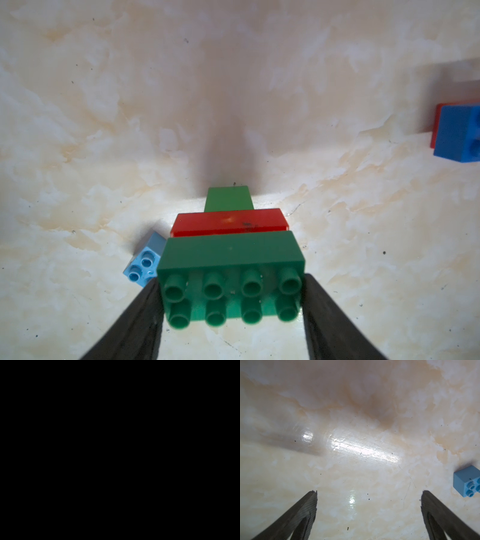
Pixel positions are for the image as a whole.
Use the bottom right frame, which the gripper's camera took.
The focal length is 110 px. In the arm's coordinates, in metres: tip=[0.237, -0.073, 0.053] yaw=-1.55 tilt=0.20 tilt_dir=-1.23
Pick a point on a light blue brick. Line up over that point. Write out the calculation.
Light blue brick: pixel (469, 483)
Where the gripper would land: (360, 464)
Offset right in the picture ~ 0.149 m
Offset up in the picture ~ -0.037 m
Picture right, in the arm's axes = (cos(yaw), sin(yaw)) = (cos(-1.55), sin(-1.55)) = (0.021, -1.000)
Picture up, in the arm's axes = (-sin(yaw), cos(yaw)) = (1.000, 0.021)
Move = offset right * picture right + offset up * picture up = 0.149 * (0.021, -1.000) + (-0.037) * (1.000, 0.021) = (-0.034, -0.150) m
Target = tip + move = (0.237, -0.073) + (-0.034, -0.150) = (0.203, -0.223) m
Distance to move = sqrt((-0.034)**2 + (-0.150)**2) = 0.154 m
Lined up already (within 0.02 m)? 0.154 >= 0.02, so no
